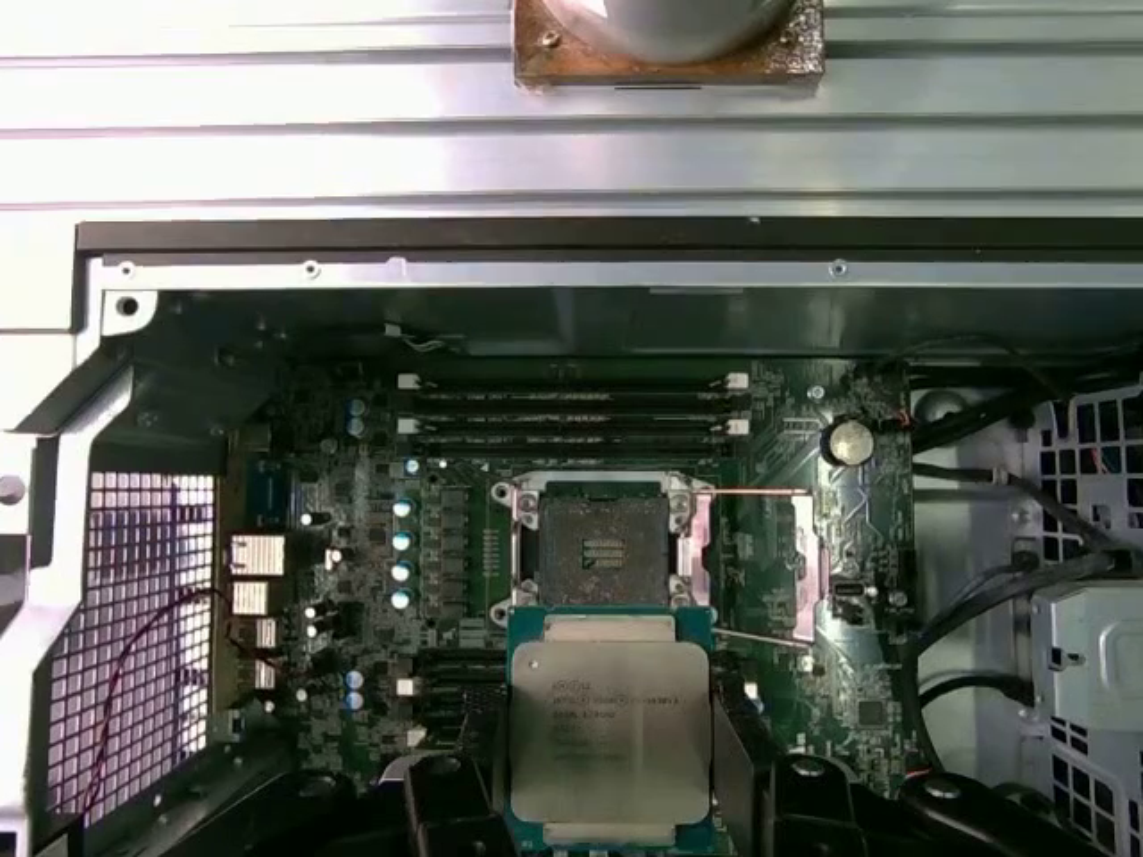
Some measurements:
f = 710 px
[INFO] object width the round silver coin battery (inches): 1
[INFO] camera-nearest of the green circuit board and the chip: chip
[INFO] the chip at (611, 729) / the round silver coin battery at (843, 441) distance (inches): 8
